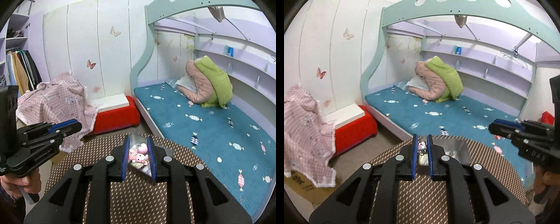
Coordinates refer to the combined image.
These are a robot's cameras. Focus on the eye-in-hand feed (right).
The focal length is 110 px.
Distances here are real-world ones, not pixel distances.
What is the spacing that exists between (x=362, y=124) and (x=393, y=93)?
58.6 centimetres

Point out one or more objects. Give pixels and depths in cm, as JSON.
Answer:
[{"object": "metal jewelry box", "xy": [454, 150], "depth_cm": 32.5}, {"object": "brown dotted tabletop", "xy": [422, 193], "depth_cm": 21.6}]

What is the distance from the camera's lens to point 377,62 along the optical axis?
3.942 ft

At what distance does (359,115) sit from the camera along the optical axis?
1.00 meters

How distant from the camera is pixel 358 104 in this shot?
1.24 meters

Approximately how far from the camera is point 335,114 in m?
0.92

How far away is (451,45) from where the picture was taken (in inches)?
56.16

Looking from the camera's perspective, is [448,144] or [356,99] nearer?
[448,144]

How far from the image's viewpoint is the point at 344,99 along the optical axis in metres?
1.04

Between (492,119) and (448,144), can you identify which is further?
(492,119)

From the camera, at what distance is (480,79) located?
4.498ft

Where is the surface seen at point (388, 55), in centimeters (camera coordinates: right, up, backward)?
(-47.9, 78.8, -129.4)

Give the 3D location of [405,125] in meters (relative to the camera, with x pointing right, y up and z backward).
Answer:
(-0.144, -0.121, -0.895)

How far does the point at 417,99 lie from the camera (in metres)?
1.34

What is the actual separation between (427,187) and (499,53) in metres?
1.71

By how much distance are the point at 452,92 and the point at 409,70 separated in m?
0.90

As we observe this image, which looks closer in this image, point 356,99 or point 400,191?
point 400,191

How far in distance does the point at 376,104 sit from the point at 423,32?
1.50 m
